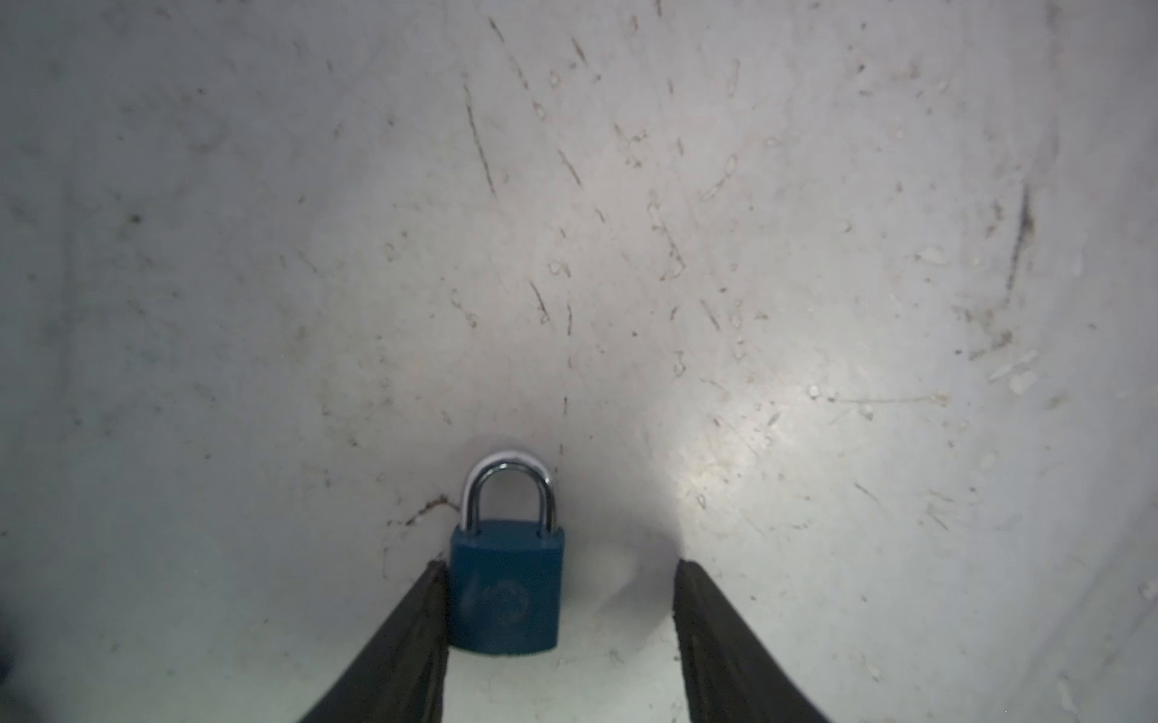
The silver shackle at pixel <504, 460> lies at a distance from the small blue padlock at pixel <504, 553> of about 0.02 metres.
